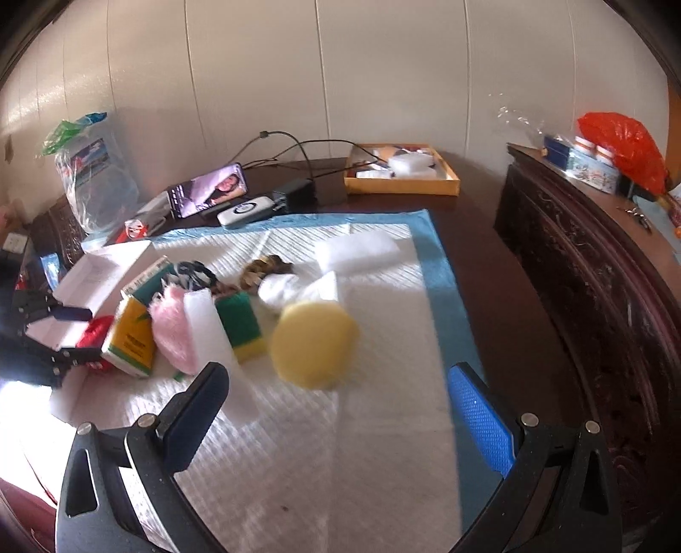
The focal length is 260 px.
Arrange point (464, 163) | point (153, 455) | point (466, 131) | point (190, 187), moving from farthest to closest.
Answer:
point (464, 163) > point (466, 131) > point (190, 187) > point (153, 455)

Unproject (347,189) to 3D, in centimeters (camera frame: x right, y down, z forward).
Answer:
(1.7, -17.7, 44.8)

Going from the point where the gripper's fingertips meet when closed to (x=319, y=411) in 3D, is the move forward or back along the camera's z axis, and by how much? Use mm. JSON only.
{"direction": "forward", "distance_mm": 52}

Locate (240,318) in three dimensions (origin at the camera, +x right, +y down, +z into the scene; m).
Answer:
(-0.086, 0.027, 0.219)

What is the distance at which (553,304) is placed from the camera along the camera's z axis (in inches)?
18.01

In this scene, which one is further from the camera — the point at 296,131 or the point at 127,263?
the point at 296,131

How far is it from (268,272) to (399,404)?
188mm

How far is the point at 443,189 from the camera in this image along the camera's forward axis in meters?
0.421

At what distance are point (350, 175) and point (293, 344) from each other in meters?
0.377

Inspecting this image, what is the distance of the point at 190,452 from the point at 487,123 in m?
0.844

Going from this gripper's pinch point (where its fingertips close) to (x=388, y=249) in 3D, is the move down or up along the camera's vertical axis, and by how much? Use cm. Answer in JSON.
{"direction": "up", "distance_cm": 7.9}

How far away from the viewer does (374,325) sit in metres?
0.237

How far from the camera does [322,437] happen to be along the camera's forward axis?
16.5 centimetres

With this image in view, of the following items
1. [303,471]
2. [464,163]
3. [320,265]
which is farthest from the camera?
[464,163]

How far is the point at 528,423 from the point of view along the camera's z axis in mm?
58

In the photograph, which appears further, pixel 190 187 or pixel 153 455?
pixel 190 187

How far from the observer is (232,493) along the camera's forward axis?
0.132 meters

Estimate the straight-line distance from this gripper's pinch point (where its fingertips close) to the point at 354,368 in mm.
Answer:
83

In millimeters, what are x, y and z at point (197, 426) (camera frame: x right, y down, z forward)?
(-49, 49, 73)

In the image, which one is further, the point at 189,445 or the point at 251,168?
the point at 251,168

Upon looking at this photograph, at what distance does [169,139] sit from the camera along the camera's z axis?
642 mm

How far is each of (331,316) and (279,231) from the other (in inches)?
8.94

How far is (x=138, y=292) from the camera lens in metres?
0.233

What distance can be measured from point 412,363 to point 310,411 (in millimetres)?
90

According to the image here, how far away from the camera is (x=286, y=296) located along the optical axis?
0.235 meters

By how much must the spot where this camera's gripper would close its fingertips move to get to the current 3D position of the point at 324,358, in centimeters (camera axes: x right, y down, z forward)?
(-1.0, 1.1, 4.3)

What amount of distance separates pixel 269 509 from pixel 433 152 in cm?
70.9
